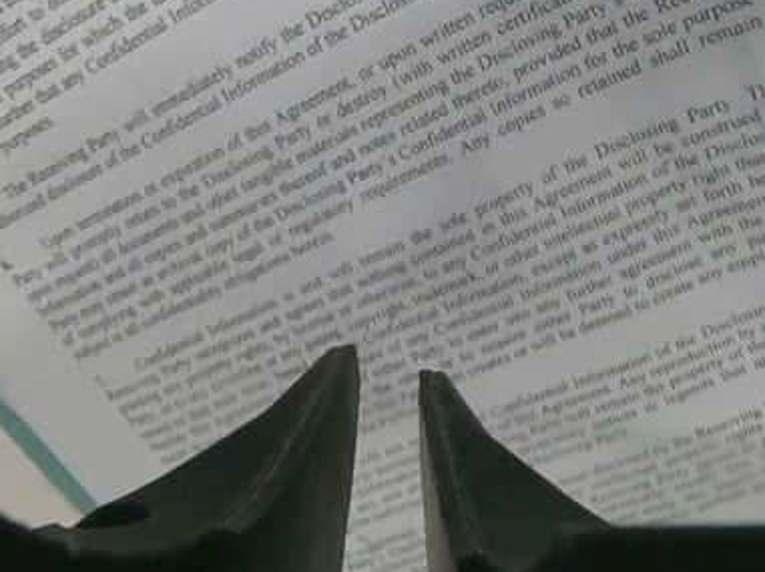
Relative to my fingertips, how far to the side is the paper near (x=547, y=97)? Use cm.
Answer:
3.4 to the right
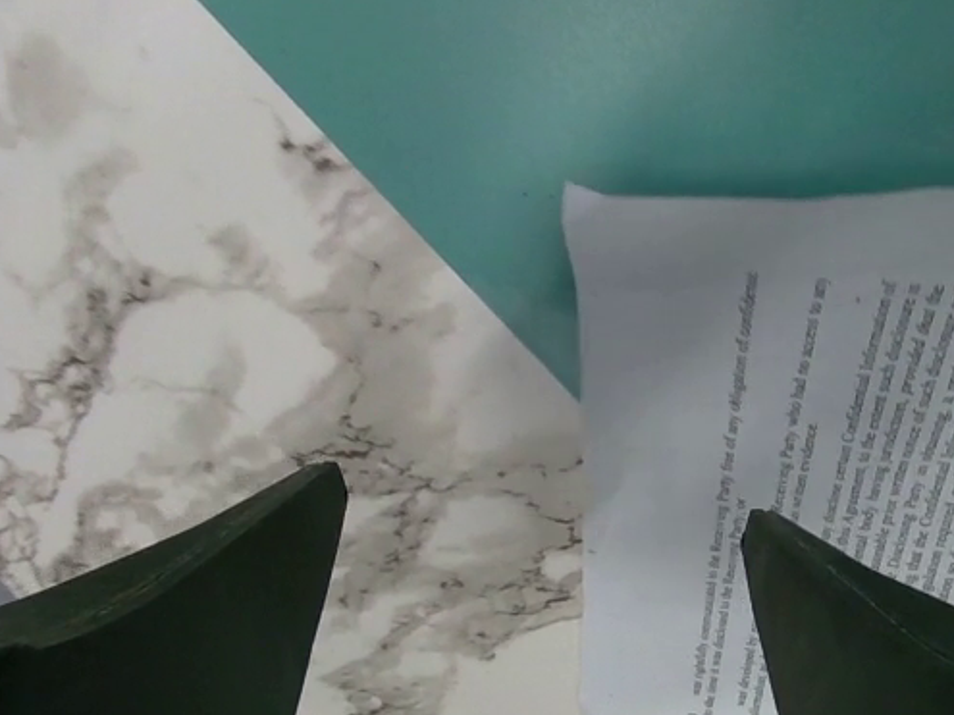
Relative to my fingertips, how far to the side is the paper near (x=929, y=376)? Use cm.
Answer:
8.7 to the right
